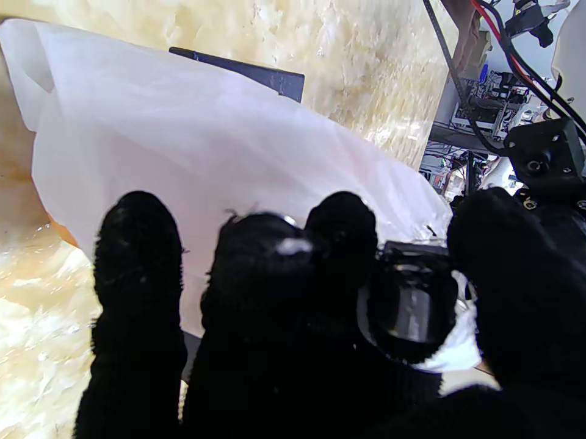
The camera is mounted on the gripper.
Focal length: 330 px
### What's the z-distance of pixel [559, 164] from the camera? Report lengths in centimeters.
22.5

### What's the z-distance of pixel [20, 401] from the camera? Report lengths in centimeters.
21.7

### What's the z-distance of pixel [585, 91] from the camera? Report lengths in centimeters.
27.3

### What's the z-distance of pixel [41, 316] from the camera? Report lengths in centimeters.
21.0

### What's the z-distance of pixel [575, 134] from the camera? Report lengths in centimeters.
22.0

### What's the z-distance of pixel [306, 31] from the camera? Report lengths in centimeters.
31.6

